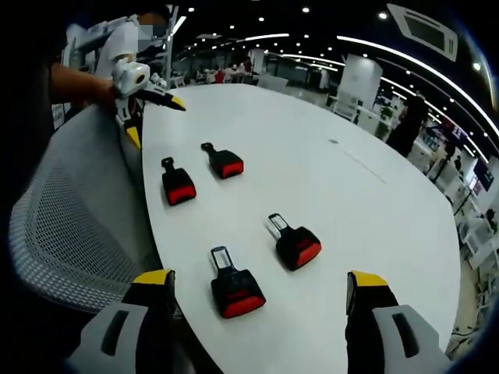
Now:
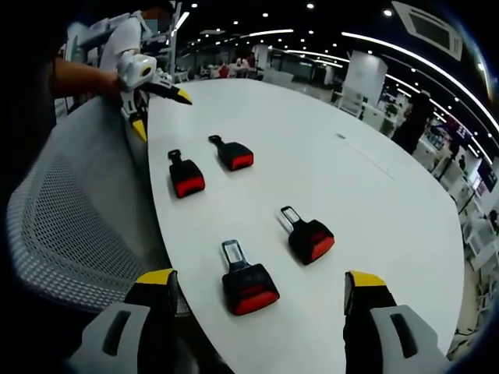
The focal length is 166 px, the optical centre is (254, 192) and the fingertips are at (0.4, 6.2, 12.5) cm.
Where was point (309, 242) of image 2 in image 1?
[295, 249]
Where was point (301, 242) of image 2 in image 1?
[288, 249]
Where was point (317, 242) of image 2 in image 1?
[303, 249]
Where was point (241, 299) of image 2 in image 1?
[229, 303]
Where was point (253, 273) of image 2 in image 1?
[240, 279]
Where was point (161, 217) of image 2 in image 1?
[154, 225]
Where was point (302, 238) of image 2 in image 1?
[288, 244]
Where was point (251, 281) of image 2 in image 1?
[238, 286]
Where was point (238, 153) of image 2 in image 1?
[228, 161]
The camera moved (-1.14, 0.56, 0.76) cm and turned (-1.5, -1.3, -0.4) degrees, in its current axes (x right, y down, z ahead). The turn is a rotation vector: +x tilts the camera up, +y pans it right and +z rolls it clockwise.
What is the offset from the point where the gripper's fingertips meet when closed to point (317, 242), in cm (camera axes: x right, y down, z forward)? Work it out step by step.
Match in image 1: (303, 249)
Lens distortion: too large to triangulate
Depth ≈ 18.7 cm
Right of the camera ≈ 7.8 cm
Down from the camera ≈ 6.2 cm
From the fingertips = (right, down, depth) - fingertips = (7.8, 6.2, 18.7) - (0.4, 6.2, 12.5) = (7.4, 0.0, 6.2) cm
Between the fingers? no
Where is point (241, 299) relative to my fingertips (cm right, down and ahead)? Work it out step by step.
Match in image 1: (229, 303)
Lens distortion: too large to triangulate
Depth ≈ 13.9 cm
Right of the camera ≈ -1.3 cm
Down from the camera ≈ 10.6 cm
From the fingertips = (right, down, depth) - fingertips = (-1.3, 10.6, 13.9) - (0.4, 6.2, 12.5) = (-1.7, 4.4, 1.4) cm
Between the fingers? no
